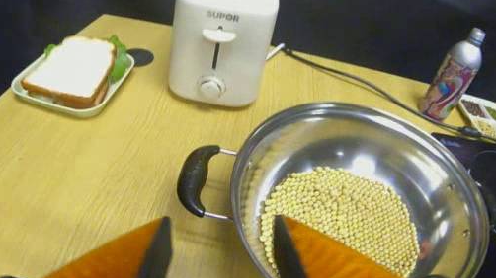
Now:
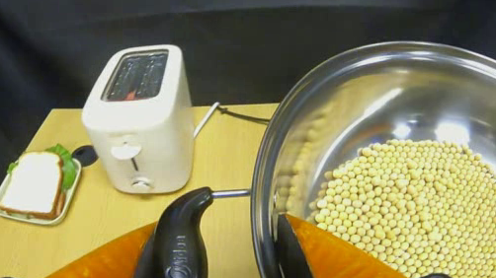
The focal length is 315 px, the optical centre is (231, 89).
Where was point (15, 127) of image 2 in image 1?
[49, 27]
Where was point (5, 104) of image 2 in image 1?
[49, 4]
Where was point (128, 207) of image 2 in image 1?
[179, 116]
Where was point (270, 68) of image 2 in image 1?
[336, 29]
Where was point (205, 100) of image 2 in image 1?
hidden
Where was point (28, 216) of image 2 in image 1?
[56, 100]
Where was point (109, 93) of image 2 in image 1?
out of view
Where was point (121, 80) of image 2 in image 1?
out of view
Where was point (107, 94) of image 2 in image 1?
out of view
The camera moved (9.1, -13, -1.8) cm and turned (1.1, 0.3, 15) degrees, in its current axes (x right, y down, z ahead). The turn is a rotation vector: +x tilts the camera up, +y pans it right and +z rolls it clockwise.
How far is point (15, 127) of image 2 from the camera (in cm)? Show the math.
Same point in image 1: (49, 27)
Lens distortion: too large to triangulate
Estimated depth ~ 65.4 cm
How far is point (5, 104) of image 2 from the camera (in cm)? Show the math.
Same point in image 1: (49, 4)
Lens distortion: too large to triangulate
Estimated depth ~ 61.8 cm
